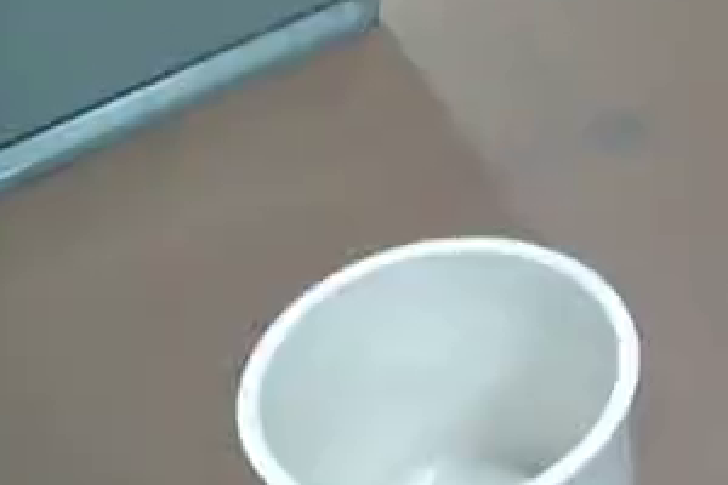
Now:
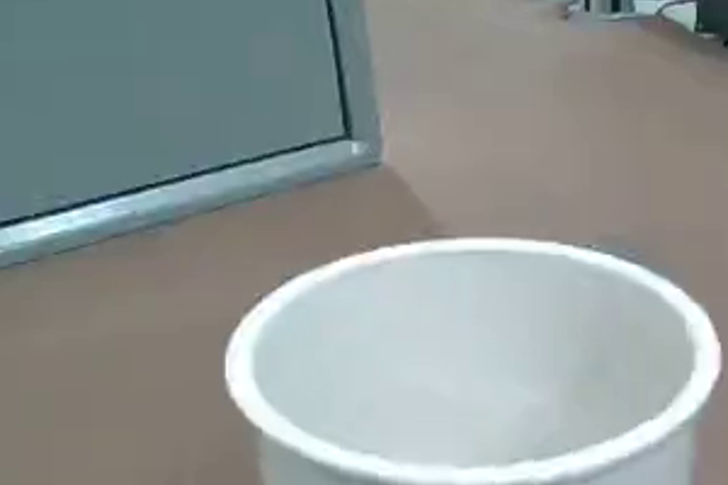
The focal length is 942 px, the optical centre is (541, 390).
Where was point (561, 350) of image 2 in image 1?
[545, 322]
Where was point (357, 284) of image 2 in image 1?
[365, 283]
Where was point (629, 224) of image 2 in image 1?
[626, 91]
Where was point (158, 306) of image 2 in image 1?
[188, 216]
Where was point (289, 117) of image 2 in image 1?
out of view
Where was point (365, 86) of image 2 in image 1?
out of view
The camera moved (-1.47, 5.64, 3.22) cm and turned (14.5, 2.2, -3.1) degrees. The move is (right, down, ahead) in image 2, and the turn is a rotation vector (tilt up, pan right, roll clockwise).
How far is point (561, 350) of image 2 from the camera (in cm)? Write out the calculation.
Same point in image 1: (545, 322)
Lens distortion: small
Without the rotation = (545, 322) rotated by (-14.5, -2.2, 3.1) degrees = (506, 562)
Shift in y = 562 - 350 = 212 px
Pixels from centre = 562 - 390 = 172 px
Depth = (focal length * move down - pixels from centre * move ahead) / shift = (942 * 5.64 - 172 * 3.22) / 212 = (5312.88 - 553.84) / 212 = 4759.04 / 212 = 22.4 cm
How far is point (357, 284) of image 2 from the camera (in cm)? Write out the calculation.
Same point in image 1: (365, 283)
Lens distortion: small
Without the rotation = (365, 283) rotated by (-14.5, -2.2, 3.1) degrees = (326, 512)
Shift in y = 512 - 284 = 228 px
Pixels from centre = 512 - 390 = 122 px
Depth = (focal length * move down - pixels from centre * move ahead) / shift = (942 * 5.64 - 122 * 3.22) / 228 = (5312.88 - 392.84) / 228 = 4920.04 / 228 = 21.6 cm
